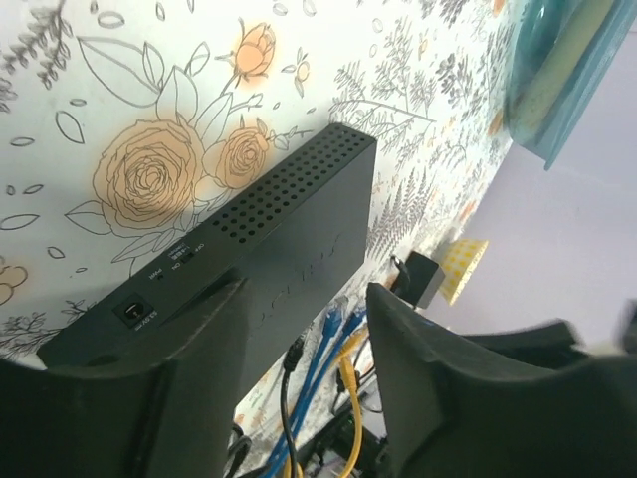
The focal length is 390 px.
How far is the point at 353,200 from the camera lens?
0.199 meters

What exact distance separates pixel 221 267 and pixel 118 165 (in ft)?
0.155

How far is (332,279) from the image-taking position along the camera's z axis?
226 millimetres

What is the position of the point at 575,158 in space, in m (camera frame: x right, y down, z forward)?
(0.470, -0.149, 0.684)

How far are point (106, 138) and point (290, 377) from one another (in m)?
0.269

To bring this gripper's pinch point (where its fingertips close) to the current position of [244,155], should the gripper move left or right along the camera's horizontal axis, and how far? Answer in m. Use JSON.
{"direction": "left", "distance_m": 0.025}

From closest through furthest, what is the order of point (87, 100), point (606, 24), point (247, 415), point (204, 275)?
point (87, 100), point (204, 275), point (247, 415), point (606, 24)

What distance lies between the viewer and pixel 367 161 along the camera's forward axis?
0.191 meters

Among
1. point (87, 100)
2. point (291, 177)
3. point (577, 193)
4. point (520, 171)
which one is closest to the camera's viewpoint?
point (87, 100)

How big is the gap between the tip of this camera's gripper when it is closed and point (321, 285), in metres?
0.068

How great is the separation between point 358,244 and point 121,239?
14.0 centimetres

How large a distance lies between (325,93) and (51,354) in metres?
0.149

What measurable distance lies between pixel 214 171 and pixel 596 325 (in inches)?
30.78

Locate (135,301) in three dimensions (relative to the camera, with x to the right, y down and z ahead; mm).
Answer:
(-59, 20, 132)

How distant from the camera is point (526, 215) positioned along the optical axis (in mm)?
728

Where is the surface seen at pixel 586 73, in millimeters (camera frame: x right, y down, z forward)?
(304, -186, 424)

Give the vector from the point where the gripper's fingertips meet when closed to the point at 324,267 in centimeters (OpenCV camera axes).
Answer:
(0.9, -0.5, 6.0)

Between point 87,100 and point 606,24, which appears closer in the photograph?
point 87,100

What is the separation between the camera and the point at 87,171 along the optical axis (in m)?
0.108

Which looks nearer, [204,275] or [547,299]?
[204,275]

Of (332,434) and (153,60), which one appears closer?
(153,60)

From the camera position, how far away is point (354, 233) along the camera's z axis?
0.222 metres

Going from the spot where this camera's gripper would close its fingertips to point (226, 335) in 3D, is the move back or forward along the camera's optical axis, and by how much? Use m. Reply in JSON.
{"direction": "back", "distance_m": 0.044}

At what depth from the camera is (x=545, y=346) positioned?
27.2 centimetres

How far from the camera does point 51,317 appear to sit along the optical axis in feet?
0.395

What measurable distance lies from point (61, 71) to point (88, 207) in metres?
0.038

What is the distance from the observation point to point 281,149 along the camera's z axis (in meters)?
0.174
